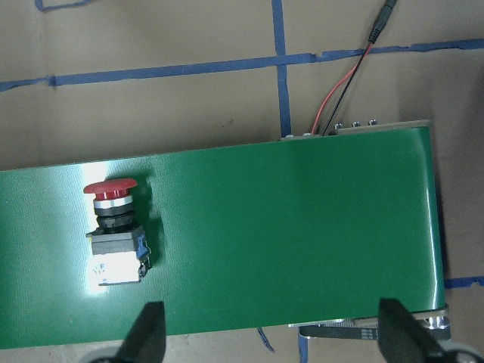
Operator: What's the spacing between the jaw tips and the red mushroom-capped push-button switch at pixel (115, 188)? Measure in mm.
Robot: 166
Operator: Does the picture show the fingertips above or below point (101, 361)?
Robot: above
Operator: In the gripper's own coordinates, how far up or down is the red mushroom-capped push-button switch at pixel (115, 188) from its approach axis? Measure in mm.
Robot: 41 up
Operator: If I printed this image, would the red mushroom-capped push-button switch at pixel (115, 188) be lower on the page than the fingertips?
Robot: no
